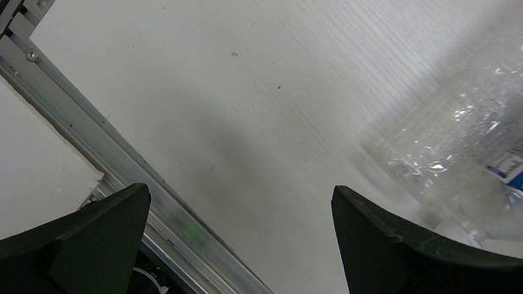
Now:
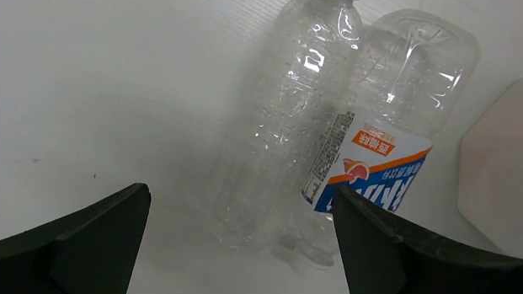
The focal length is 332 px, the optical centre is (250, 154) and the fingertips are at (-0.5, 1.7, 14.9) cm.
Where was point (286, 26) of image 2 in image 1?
out of view
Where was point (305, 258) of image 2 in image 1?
[460, 229]
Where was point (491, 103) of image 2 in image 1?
out of view
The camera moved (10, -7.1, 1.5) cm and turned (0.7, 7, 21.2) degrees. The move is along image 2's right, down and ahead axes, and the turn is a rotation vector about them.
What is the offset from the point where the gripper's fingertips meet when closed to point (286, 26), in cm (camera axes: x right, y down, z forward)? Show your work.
Same point in image 1: out of view, so can't triangulate
Depth by eye ≈ 22.3 cm
Right of the camera = (x - centre x) × depth / focal length = (286 - 250) × 22.3 / 332 = 2.4 cm
Down from the camera = (y - centre y) × depth / focal length = (26 - 154) × 22.3 / 332 = -8.6 cm
From the fingertips = (right, down, depth) - fingertips = (2.4, -8.6, 22.3) - (-0.5, 1.7, 14.9) = (2.9, -10.3, 7.4) cm
Would the fingertips close on that exact spot? no
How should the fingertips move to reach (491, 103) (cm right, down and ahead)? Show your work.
Same point in image 1: out of view, so can't triangulate
Depth by eye ≈ 26.5 cm
Right of the camera ≈ 19.5 cm
Down from the camera ≈ -4.2 cm
From the fingertips = (right, down, depth) - fingertips = (19.5, -4.2, 26.5) - (-0.5, 1.7, 14.9) = (20.0, -5.9, 11.6) cm
Would the fingertips close on that exact spot? no
